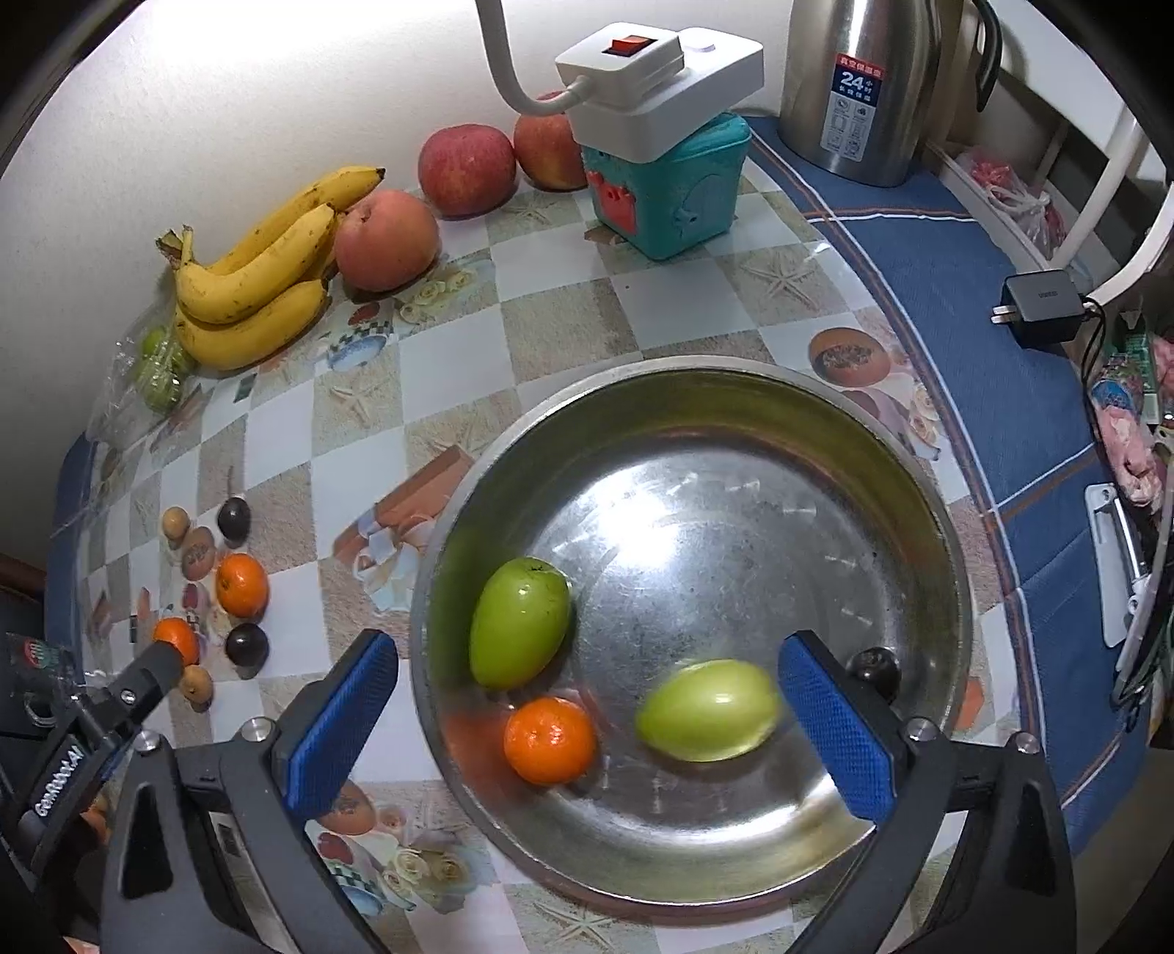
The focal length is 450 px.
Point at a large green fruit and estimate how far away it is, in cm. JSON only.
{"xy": [523, 604], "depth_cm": 16.5}
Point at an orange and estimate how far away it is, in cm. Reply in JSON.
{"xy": [548, 733], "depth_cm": 15.3}
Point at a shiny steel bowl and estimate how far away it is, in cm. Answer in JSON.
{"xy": [715, 508], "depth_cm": 19.7}
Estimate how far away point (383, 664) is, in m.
0.098
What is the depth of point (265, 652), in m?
0.205
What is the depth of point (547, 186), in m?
0.277
